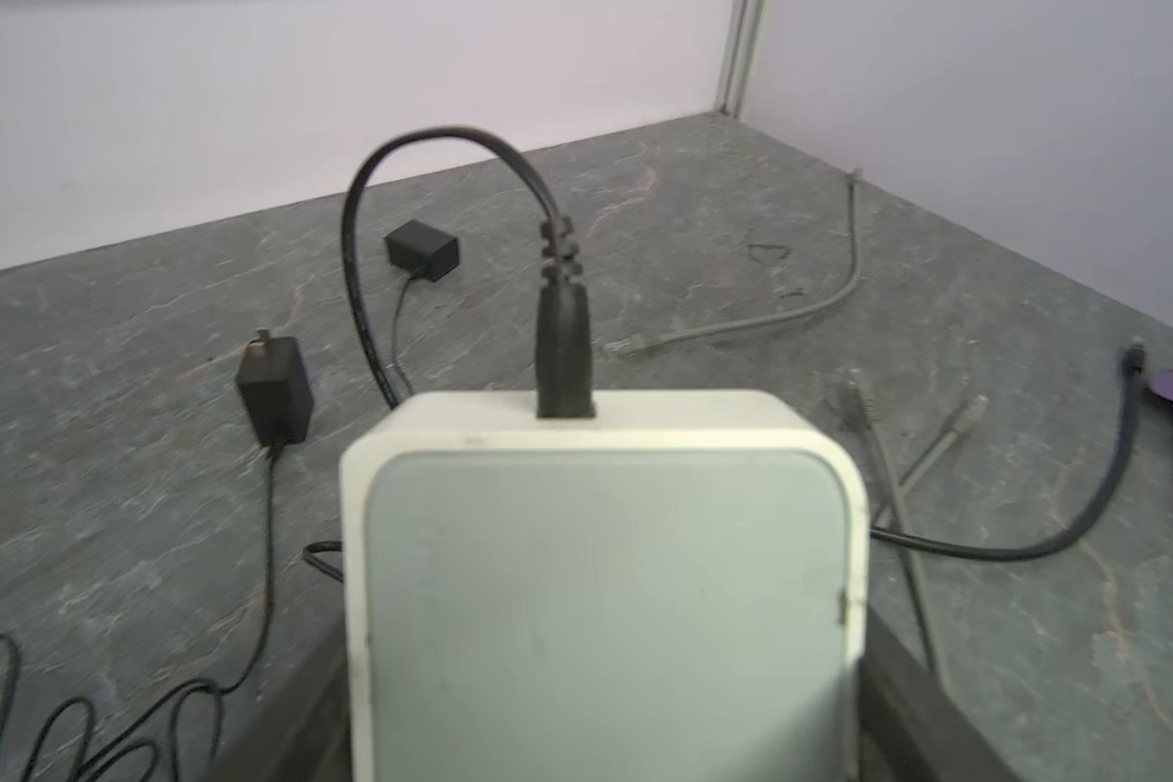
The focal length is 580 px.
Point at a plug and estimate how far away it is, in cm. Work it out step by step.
Position in the image: (271, 380)
Edge pixels: (258, 331), (288, 443)
Size in pixels = sqrt((288 - 258)^2 + (443 - 331)^2) = 116 px
True size ≈ 6.2 cm
Depth = focal length * true size / size in pixels = 580 * 6.2 / 116 = 31.0 cm
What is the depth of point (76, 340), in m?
0.391
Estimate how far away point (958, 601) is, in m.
0.295
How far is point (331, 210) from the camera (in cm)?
54.7
